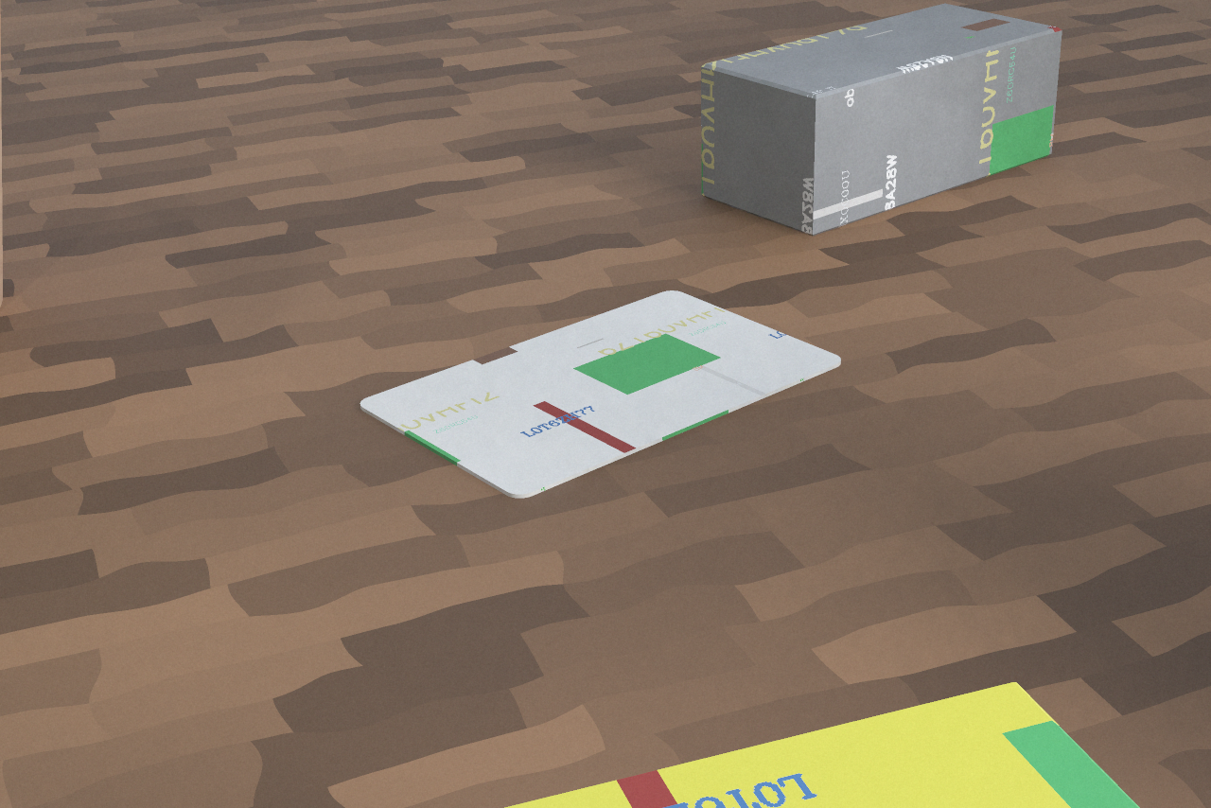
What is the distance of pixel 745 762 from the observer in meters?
0.148

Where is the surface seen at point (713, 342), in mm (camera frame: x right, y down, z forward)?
(23, -13, 370)

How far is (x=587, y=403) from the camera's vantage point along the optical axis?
1.135ft

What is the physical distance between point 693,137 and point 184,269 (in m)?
0.157

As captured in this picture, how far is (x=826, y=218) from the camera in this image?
42.8 centimetres

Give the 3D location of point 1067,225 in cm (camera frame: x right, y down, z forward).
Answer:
(11.4, -4.4, 43.0)

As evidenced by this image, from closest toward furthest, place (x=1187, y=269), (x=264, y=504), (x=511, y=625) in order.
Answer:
(x=511, y=625) → (x=264, y=504) → (x=1187, y=269)

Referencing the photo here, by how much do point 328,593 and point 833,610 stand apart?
0.270 feet

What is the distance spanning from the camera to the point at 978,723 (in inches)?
5.99

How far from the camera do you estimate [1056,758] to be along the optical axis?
147mm

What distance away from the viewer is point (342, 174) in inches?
18.99

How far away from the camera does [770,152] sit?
430 mm

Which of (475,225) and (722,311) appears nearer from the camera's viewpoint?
(722,311)

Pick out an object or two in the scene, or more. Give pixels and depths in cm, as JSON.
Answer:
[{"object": "card", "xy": [595, 391], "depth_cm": 35.1}]

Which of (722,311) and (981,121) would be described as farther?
(981,121)

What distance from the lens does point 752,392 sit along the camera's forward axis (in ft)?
1.143

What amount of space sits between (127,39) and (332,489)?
0.364 m

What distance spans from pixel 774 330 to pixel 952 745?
230 millimetres
